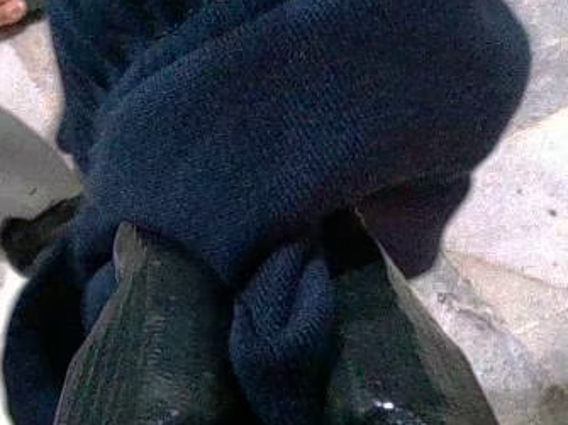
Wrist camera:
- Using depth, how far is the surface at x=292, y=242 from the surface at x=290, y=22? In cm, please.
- 2.3 centimetres
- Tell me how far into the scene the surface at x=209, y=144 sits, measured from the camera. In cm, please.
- 7.4 centimetres
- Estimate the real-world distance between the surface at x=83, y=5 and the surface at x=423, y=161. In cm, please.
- 5.1 centimetres
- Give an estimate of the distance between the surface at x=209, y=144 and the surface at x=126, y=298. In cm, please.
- 1.9 centimetres
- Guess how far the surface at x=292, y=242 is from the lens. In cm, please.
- 7.1 centimetres
